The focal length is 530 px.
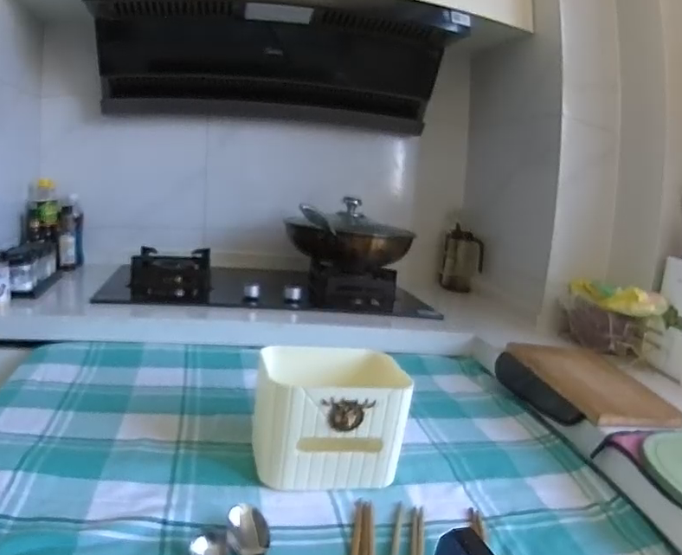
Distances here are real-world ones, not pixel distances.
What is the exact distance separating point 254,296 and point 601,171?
34.63 inches

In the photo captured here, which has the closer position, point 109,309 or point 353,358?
point 353,358

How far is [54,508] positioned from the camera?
42.9 centimetres

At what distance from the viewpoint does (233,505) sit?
1.628 feet

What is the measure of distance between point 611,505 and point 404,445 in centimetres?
29.5

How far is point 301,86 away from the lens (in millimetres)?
1338

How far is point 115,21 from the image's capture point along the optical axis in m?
1.113

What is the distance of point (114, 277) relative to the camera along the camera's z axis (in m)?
1.197

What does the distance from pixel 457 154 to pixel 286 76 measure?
585 millimetres

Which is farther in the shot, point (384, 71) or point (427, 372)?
point (384, 71)

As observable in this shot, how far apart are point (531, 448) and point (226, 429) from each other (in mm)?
436

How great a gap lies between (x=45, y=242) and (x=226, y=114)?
1.982 feet

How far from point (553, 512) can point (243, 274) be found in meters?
0.996

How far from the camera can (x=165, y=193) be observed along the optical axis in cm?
142.4

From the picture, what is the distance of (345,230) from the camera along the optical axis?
1156 mm

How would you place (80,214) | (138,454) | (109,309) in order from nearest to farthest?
(138,454) → (109,309) → (80,214)

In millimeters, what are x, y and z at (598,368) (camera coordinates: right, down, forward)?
(476, 138, 886)

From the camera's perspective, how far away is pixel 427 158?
158.9cm

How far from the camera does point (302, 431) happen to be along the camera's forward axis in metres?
0.529

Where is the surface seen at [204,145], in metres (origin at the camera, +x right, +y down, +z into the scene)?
(-0.360, -0.377, 1.429)

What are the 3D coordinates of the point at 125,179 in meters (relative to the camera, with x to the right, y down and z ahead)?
(-0.579, -0.289, 1.389)

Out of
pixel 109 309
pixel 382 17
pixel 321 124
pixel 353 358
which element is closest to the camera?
pixel 353 358

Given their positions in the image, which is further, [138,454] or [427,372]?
[427,372]
